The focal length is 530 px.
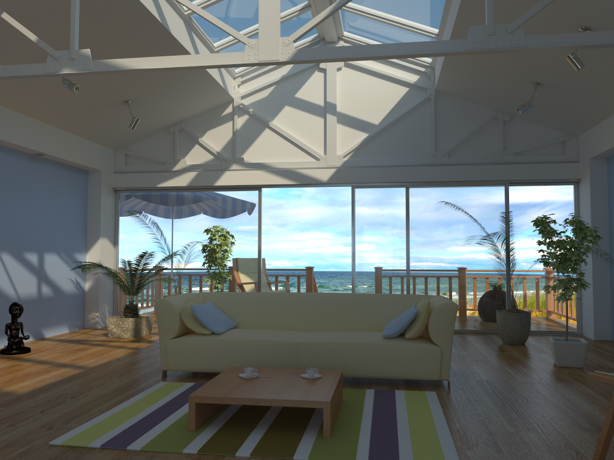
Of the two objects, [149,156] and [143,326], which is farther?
[149,156]

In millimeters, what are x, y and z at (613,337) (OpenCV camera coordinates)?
(3643, 1281, 6329)

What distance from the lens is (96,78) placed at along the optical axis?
18.7 ft

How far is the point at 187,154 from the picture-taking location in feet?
25.2

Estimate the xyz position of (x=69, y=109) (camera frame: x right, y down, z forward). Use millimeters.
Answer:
(-2737, -1384, 6123)

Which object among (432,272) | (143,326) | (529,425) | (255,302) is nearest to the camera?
(529,425)

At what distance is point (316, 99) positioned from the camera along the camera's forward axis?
7.45 meters

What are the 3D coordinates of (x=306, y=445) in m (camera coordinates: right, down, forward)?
(0.00, 1.12, 2.76)

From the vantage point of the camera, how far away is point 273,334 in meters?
4.33

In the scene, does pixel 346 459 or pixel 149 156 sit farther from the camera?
pixel 149 156

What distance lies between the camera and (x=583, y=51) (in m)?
4.75

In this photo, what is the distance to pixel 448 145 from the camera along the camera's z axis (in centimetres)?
715

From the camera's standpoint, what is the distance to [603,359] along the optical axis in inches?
203

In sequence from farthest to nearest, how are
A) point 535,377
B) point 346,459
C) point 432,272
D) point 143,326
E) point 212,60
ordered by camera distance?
point 432,272, point 143,326, point 535,377, point 212,60, point 346,459

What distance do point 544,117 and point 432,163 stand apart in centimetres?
147

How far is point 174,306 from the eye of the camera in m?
4.35

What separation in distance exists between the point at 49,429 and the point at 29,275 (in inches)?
146

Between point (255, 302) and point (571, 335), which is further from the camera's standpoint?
point (571, 335)

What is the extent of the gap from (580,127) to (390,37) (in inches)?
103

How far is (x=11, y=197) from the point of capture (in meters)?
5.93

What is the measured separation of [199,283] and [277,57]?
4783mm

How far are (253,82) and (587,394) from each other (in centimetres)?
573

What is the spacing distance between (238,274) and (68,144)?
9.13 ft
